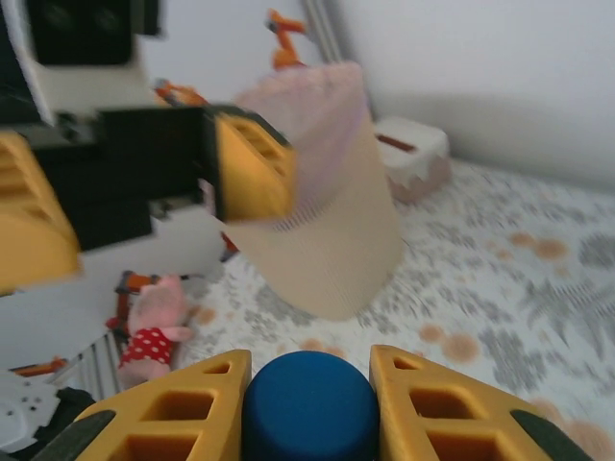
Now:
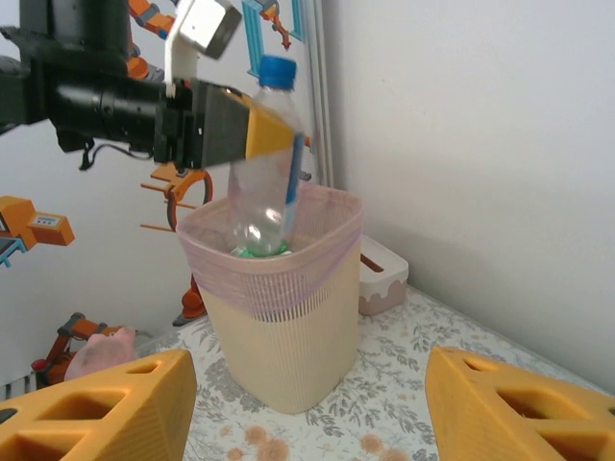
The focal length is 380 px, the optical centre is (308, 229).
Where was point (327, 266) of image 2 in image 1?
[328, 153]
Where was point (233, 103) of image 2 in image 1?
moved
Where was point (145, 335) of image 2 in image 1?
[197, 277]
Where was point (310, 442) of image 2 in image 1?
[366, 343]
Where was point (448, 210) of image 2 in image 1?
[481, 54]
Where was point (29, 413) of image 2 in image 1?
on the gripper
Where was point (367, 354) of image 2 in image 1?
[416, 244]
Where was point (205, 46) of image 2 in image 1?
moved
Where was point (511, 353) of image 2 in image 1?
[589, 204]
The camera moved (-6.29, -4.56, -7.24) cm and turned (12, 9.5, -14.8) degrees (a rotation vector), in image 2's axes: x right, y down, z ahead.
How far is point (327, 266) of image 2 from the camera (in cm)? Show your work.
Same point in image 1: (328, 153)
Lens distortion: small
With the camera's turn undone = (328, 153) rotated by (-12, -9.5, 14.8) degrees = (274, 232)
Shift in x = 274 − 327 = -53 px
Pixels from centre = 274 − 308 = -34 px
Depth = (focal length × move right − pixels from centre × move ahead) ÷ shift = (380 × (-6.29) − (-34) × (-7.24)) ÷ (-53) = (-2390.2 − 246.16) ÷ (-53) = -2636.36 ÷ (-53) = 49.7 cm
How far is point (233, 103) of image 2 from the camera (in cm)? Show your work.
Same point in image 1: it moved, so can't triangulate
Depth ≈ 26.9 cm
